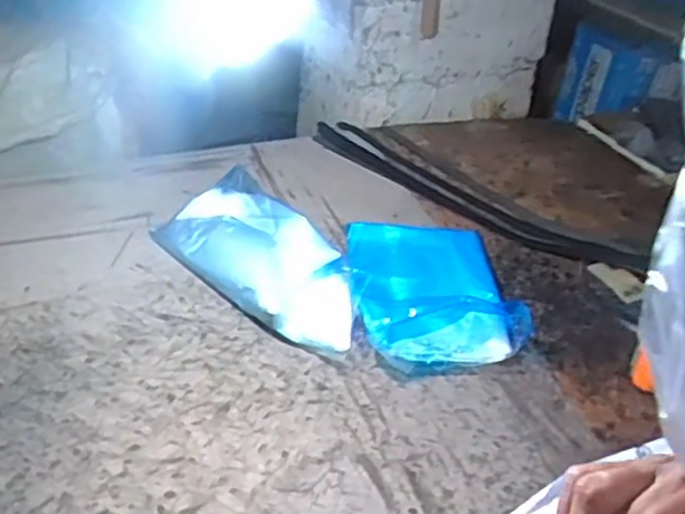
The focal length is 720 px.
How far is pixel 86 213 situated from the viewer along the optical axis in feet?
4.095

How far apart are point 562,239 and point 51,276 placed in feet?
2.767

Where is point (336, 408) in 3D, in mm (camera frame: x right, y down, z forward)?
(-7, 193, 913)

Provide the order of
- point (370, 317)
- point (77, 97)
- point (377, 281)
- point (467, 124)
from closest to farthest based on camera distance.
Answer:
1. point (370, 317)
2. point (377, 281)
3. point (77, 97)
4. point (467, 124)

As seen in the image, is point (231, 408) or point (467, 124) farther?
point (467, 124)

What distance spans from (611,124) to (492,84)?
0.952 feet

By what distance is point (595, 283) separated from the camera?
1139mm

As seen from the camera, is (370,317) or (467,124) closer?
(370,317)

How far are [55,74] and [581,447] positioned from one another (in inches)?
46.02

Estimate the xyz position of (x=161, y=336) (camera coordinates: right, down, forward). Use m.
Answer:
(-0.254, 0.112, 1.006)

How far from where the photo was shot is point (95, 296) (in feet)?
3.508

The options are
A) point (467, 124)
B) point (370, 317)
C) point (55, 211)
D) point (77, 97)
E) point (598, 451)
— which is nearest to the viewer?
point (598, 451)

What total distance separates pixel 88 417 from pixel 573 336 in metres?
0.681

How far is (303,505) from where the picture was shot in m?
0.794

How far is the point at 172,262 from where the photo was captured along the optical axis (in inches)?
44.66

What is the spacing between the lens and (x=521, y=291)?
1172mm

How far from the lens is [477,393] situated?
0.953 metres

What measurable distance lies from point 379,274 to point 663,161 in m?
0.813

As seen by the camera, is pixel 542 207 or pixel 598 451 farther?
pixel 542 207

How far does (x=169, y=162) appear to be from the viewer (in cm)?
142.4

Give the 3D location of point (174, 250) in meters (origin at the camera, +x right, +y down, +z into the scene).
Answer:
(-0.266, -0.010, 1.138)

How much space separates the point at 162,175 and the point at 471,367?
72.4 cm

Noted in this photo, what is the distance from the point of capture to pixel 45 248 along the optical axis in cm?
116.9
